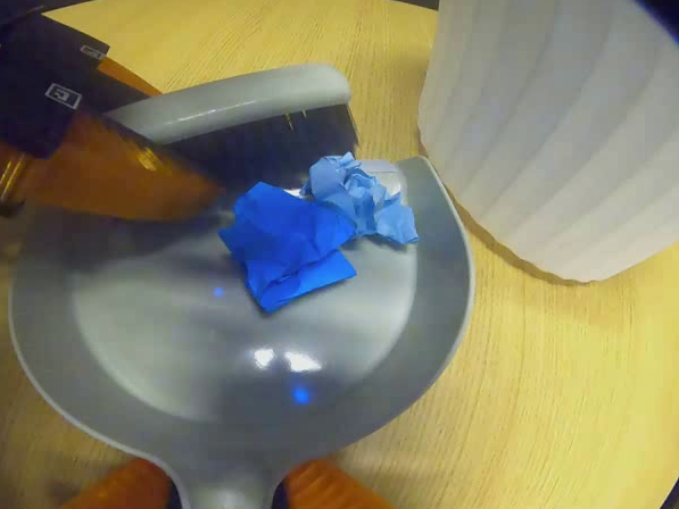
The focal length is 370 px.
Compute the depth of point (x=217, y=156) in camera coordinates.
Around 15.1 cm.
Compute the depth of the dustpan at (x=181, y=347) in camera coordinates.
Around 13.8 cm.
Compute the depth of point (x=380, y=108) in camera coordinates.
Around 24.2 cm.
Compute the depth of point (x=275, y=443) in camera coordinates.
Around 11.8 cm.
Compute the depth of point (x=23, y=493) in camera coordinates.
Around 9.9 cm.
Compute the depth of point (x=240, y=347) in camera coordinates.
Around 14.2 cm.
